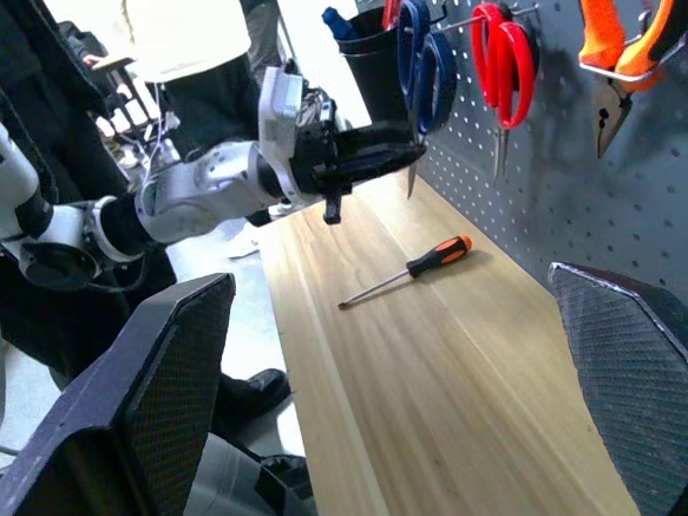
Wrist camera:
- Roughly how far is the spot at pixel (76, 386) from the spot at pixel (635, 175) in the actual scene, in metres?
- Estimated: 0.330 m.
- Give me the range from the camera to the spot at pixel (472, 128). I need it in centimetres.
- Maybe 49.8 cm.
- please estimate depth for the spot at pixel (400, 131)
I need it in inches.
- It's roughly 15.9 in from the lens.
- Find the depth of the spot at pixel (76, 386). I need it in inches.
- Close to 2.5 in.
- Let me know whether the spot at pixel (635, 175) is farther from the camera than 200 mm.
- Yes
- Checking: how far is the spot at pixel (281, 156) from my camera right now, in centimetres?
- Somewhere near 37.1 cm.
